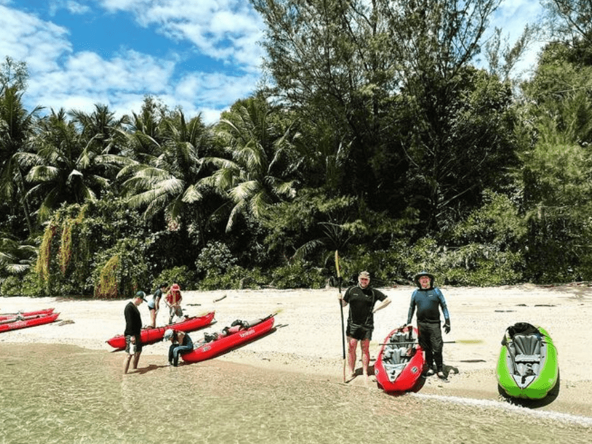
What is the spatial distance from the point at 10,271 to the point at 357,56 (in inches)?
861

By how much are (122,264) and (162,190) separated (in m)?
4.36

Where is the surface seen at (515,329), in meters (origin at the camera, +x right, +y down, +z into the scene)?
(4.13, 2.05, 7.31)

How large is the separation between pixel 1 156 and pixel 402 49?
83.1 ft

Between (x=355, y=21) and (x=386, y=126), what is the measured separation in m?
4.98

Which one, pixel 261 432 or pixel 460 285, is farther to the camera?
pixel 460 285

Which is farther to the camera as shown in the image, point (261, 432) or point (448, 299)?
point (448, 299)

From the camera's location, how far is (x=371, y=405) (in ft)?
21.4

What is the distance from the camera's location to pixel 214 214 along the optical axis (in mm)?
20526

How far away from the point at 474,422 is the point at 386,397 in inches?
61.6

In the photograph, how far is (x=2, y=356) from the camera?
1080cm

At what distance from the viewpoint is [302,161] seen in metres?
20.0

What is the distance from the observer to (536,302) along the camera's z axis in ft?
39.3

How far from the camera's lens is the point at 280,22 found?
1840cm

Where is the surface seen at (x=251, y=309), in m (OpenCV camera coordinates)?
(-1.71, 3.37, 14.48)

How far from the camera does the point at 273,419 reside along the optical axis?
6.07 metres

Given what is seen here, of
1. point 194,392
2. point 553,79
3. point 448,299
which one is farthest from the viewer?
point 553,79

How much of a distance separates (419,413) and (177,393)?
4.58 metres

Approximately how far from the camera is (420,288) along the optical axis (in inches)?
289

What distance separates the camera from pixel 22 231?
28317 mm

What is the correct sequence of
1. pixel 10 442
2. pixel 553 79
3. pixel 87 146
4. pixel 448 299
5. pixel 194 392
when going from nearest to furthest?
pixel 10 442
pixel 194 392
pixel 448 299
pixel 553 79
pixel 87 146

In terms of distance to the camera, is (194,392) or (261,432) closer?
(261,432)

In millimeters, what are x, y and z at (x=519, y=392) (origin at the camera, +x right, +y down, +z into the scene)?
(3623, 2801, 6229)
